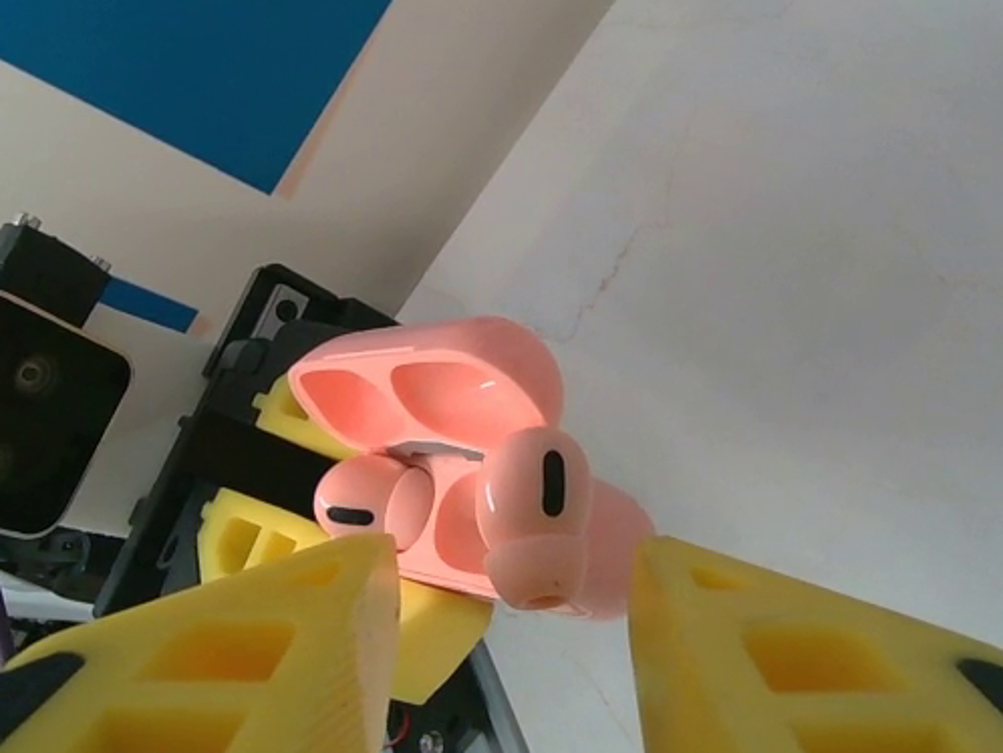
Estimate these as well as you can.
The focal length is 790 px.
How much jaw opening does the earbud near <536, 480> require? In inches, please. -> about 0.5 inches
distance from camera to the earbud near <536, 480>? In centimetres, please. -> about 9.7 centimetres
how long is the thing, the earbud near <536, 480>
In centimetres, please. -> about 2.2 centimetres
